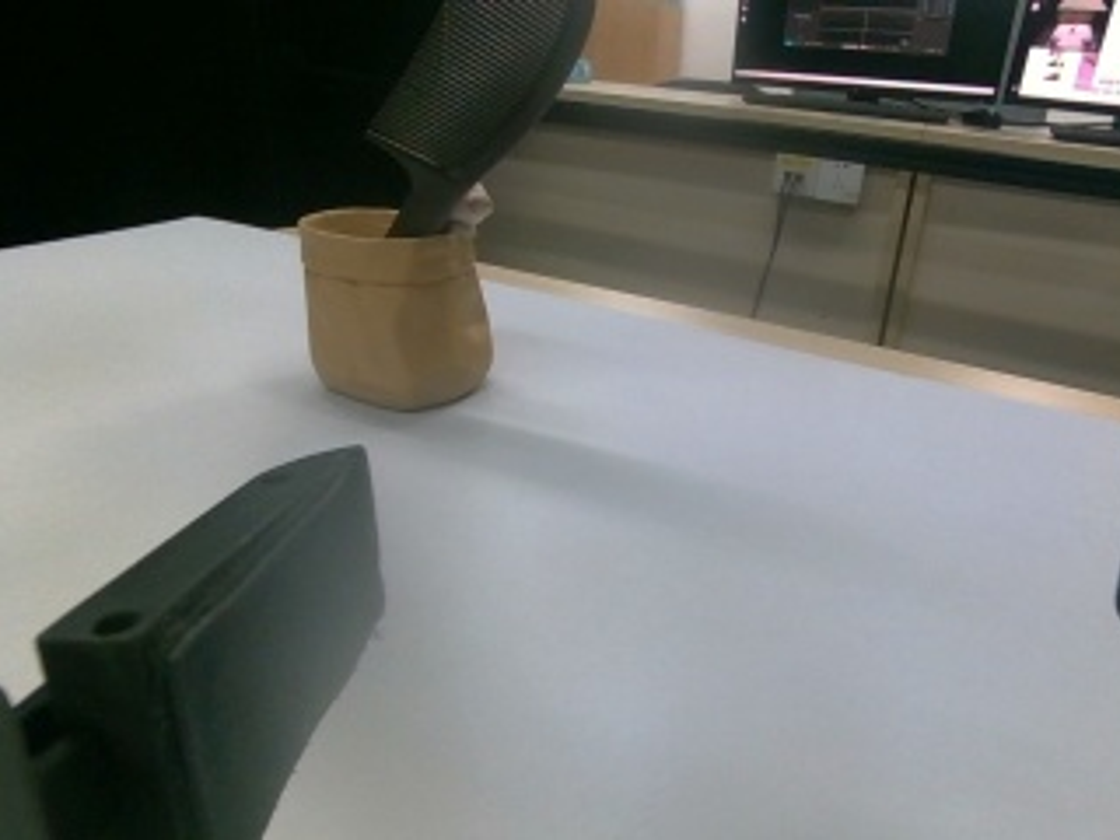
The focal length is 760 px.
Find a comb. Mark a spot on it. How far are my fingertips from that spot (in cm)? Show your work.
Where the fingertips would meet: at (737, 462), depth ≈ 11.2 cm
Comb: at (484, 75), depth ≈ 29.0 cm
Ahead = object depth − fingertip depth = 29.0 − 11.2 = 17.8 cm
Right of the fingertips ≈ -8.3 cm
Down from the fingertips ≈ -13.8 cm
Total distance = √(ahead² + right² + down²) = √(17.8² + (-8.3)² + (-13.8)²) = 24.0 cm
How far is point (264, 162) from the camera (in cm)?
122.7
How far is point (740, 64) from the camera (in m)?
1.81
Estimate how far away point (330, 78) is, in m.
1.26
